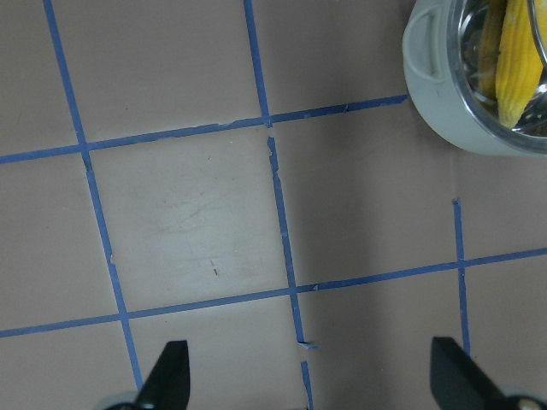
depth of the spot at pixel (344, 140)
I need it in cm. 51.9 centimeters.
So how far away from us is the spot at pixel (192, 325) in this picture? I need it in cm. 56.4 centimeters.
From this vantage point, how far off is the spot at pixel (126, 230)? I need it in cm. 53.2 centimeters.
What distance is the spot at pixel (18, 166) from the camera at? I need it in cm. 51.0 centimeters.
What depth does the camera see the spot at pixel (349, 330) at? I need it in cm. 57.5 centimeters.
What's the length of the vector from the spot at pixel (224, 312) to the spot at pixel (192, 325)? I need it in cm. 4.9 centimeters.
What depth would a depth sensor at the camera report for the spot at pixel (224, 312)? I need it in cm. 56.2 centimeters.
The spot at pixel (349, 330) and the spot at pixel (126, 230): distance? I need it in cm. 34.6 centimeters.
